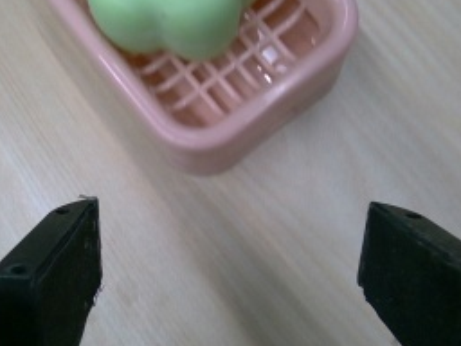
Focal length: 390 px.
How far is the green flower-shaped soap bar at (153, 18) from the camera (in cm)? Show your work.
Physical span ≈ 4.7 cm
Opposite edges: (94, 18), (238, 18)
Span in the image = 238 - 94 = 144 px
Depth = focal length · physical span / span in the image = 390 · 4.7 / 144 = 12.7 cm
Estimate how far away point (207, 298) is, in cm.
15.4
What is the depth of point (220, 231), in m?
0.157
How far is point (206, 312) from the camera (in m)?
0.153
